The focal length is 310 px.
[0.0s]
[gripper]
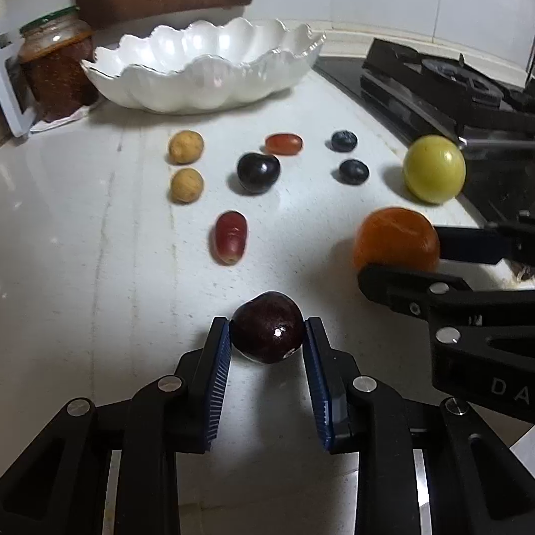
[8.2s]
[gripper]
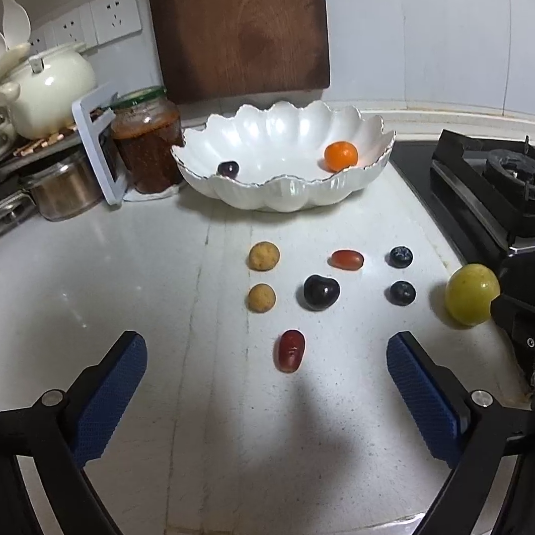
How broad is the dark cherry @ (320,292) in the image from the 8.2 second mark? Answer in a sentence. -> The dark cherry @ (320,292) in the image from the 8.2 second mark has a width of 29 millimeters.
